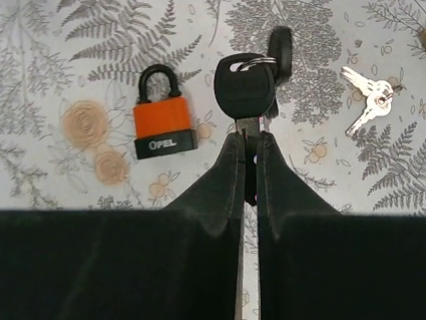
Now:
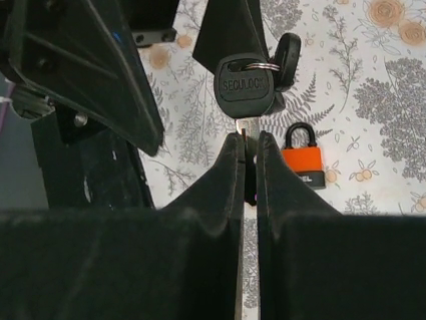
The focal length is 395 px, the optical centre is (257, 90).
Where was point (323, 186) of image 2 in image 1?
[193, 146]
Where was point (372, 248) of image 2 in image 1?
on the gripper
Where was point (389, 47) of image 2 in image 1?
out of view
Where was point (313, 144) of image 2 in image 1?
[176, 94]
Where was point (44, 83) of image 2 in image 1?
moved
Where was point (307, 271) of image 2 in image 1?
on the gripper
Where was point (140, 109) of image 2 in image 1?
out of view
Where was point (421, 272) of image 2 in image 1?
on the gripper
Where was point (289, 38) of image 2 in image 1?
moved
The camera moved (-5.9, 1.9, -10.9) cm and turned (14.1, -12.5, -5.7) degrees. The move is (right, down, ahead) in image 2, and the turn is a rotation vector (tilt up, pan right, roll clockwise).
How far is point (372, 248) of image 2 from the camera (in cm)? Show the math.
Same point in image 1: it moves with the camera, so can't triangulate
Depth by eye ≈ 3.3 cm
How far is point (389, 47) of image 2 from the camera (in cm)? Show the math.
Same point in image 1: out of view, so can't triangulate
Depth by eye ≈ 44.0 cm
